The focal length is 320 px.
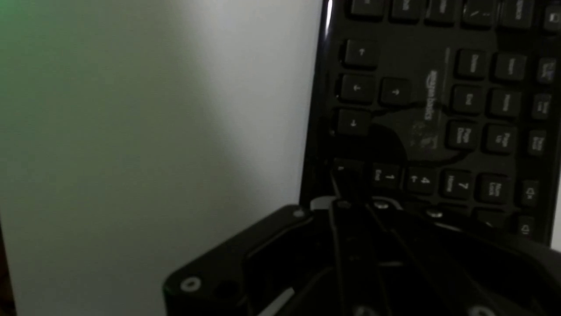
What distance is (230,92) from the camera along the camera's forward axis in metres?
0.187

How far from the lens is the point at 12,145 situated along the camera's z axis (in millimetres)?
187

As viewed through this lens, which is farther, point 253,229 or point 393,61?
point 393,61

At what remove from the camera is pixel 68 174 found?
0.617 feet

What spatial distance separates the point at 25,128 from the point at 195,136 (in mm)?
99

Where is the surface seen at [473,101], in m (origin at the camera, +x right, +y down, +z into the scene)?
(0.101, -0.031, 0.170)

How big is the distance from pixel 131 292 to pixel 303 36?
18.2 cm

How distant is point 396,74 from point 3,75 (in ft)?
0.732

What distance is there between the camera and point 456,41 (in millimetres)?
172

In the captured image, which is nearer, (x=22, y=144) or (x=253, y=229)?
(x=253, y=229)

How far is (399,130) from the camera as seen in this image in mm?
174

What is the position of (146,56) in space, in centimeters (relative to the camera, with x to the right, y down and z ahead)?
(-7.9, -5.9, 18.6)

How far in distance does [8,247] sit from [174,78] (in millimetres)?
140

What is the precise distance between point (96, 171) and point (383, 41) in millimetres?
179

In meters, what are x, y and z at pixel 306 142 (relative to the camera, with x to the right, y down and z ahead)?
(0.013, -0.009, 0.181)

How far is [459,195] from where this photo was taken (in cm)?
17.2

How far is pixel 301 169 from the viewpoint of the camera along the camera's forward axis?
0.620 ft

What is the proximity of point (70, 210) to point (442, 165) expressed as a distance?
213 mm

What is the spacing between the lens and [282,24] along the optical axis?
18.6cm

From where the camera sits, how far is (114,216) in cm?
18.9

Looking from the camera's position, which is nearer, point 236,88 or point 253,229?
point 253,229
